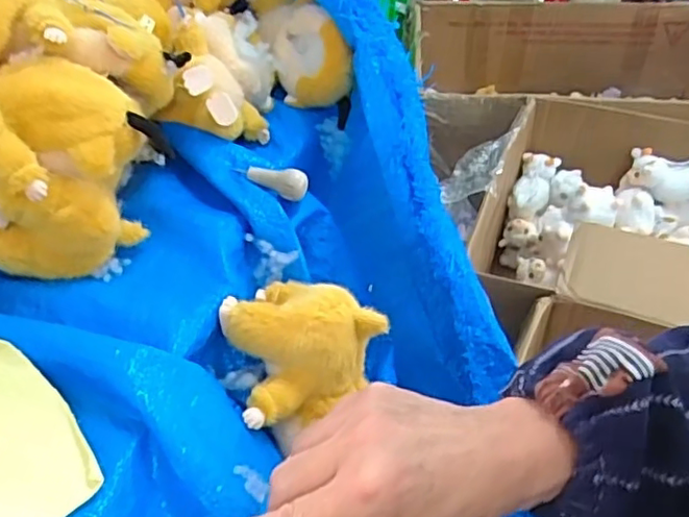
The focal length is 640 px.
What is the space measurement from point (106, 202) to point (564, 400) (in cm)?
29.9

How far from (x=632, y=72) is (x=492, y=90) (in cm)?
34.3

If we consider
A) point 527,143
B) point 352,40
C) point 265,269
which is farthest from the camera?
point 527,143

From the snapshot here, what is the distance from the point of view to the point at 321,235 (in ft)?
1.69

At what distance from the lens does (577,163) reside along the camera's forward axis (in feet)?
3.74

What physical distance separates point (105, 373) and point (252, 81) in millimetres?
298

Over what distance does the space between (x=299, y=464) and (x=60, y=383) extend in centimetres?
15.2

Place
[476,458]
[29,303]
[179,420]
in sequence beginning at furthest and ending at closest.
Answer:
[29,303] > [179,420] > [476,458]

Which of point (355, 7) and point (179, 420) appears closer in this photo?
point (179, 420)

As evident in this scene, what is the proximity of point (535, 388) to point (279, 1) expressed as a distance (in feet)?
1.55

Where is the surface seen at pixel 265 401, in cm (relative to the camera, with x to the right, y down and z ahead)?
(-4.8, 8.6, 38.4)

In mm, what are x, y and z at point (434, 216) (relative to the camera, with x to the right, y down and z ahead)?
(69, -33, 494)

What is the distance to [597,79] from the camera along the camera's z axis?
157.7 cm

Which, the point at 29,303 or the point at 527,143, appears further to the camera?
the point at 527,143

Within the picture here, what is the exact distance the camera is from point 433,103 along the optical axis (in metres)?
1.08

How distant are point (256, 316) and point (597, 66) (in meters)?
1.43

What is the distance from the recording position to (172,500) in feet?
1.10

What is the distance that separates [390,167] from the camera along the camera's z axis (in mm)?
498

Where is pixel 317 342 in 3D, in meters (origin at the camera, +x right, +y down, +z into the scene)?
(-0.016, 0.051, 0.386)

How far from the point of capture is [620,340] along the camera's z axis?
12.38 inches

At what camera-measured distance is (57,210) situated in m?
0.39

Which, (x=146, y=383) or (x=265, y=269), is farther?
(x=265, y=269)

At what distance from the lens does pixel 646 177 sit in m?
1.07
